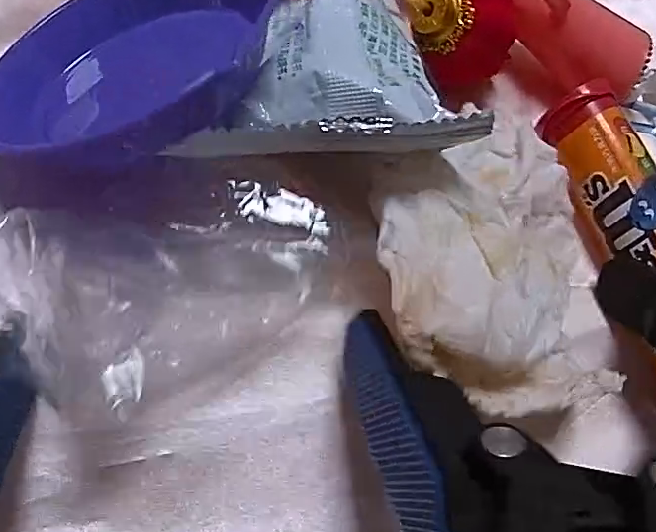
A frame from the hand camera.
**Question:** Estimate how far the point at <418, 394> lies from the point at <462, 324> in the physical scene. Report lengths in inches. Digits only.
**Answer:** 1.0

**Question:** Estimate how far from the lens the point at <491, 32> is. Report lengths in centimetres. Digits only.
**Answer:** 16.4

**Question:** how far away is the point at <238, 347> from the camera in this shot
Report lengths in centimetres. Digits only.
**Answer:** 13.3

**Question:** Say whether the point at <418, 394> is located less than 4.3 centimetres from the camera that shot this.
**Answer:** nope

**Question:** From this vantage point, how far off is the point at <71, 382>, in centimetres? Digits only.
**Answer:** 11.8

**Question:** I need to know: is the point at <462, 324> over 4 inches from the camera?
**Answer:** yep

